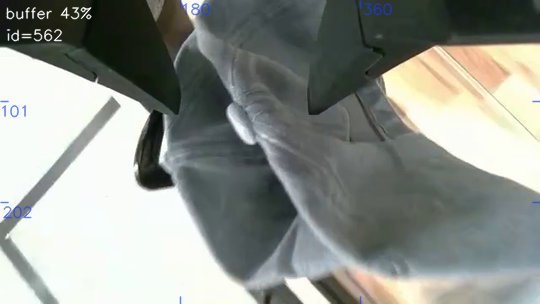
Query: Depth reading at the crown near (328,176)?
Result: The depth is 94 mm.
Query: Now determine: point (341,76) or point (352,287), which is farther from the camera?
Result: Point (352,287) is deeper.
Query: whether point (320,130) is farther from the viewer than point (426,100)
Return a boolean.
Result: false
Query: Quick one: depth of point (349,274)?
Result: 289 mm.
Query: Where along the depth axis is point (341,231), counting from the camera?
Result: Maybe 86 mm.
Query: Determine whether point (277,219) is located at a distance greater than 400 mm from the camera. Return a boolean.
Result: false
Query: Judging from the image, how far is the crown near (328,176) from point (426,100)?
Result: About 249 mm.
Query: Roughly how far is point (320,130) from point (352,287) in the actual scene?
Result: About 243 mm.
